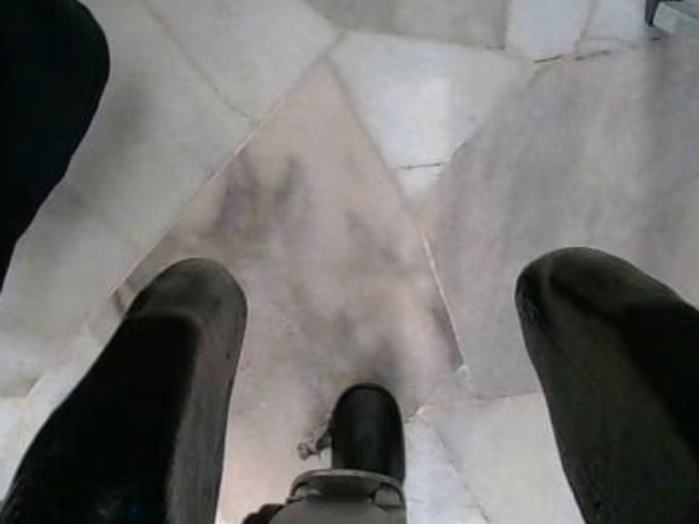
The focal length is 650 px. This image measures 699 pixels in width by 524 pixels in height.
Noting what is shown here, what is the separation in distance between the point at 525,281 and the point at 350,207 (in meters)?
0.544

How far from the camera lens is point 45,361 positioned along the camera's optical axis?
651mm

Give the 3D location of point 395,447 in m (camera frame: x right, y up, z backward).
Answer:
(0.041, -0.169, -0.584)

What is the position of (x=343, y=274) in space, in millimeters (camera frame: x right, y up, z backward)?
(-6, -13, -642)

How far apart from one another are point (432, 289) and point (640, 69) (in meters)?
0.281

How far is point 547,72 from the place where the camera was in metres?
0.646

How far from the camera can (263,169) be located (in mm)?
651

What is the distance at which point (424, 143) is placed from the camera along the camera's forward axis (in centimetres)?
64.6

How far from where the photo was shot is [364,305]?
0.640m

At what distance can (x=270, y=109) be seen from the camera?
65.3 cm

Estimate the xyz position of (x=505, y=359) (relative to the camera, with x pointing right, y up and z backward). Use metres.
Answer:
(0.149, -0.095, -0.633)

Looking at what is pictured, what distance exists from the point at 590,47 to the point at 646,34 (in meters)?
0.051

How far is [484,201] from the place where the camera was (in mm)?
642

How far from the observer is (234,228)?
2.130 ft

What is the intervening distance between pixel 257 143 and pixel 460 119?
7.89 inches

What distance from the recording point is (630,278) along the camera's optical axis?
3.51 inches

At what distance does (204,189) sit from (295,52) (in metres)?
0.165

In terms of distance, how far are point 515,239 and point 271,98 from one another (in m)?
0.277
